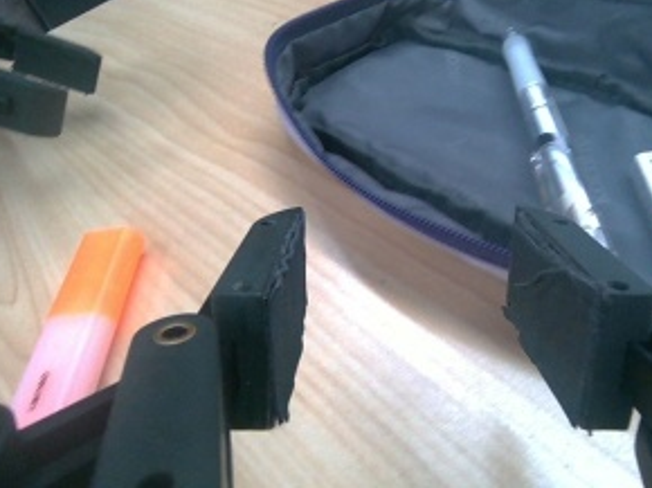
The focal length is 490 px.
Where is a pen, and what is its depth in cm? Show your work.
Pixel: (565, 199)
Edge pixels: (530, 148), (566, 135)
Span in pixels = √((566 − 530)² + (148 − 135)²) = 38 px
True span ≈ 1.3 cm
Depth = focal length × true span / span in pixels = 490 × 1.3 / 38 = 16.8 cm
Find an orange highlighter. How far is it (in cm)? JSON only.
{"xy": [68, 358], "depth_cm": 16.2}
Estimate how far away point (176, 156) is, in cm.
24.9
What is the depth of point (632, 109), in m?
0.200
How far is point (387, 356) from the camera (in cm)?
15.9
